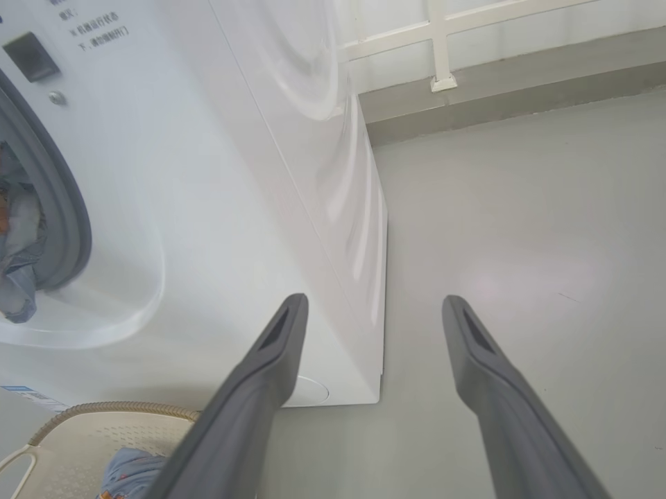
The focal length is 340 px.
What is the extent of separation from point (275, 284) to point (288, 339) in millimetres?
185

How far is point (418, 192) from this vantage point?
74.0 centimetres

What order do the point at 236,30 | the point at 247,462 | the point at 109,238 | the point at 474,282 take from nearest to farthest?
1. the point at 247,462
2. the point at 236,30
3. the point at 109,238
4. the point at 474,282

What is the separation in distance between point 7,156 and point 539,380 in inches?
21.73

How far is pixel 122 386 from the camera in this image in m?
0.463

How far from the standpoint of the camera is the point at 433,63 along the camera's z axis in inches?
35.01

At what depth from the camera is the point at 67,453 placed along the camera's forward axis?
0.444m

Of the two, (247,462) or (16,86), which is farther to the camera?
(16,86)

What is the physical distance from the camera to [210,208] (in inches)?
8.67

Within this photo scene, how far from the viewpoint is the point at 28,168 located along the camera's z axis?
0.238 m

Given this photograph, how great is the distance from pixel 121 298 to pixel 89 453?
276 millimetres

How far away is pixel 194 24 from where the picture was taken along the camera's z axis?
0.163 m

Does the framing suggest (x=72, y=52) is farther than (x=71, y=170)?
No

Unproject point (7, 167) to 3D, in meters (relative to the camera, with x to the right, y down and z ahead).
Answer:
(-0.242, -0.061, 0.262)

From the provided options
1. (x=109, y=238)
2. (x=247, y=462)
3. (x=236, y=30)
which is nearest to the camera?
(x=247, y=462)

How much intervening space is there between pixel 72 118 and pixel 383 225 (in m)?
0.489

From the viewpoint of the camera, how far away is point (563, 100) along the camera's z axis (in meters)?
0.797

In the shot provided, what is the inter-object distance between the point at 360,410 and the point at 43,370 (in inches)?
16.21

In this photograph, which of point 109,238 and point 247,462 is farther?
point 109,238

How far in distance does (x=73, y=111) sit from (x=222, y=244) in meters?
0.113

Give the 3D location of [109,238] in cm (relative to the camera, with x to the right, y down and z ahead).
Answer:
(-17.9, -0.9, 28.4)

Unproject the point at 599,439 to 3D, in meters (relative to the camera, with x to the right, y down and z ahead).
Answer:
(0.281, 0.202, 0.326)

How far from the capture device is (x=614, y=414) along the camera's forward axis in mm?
337
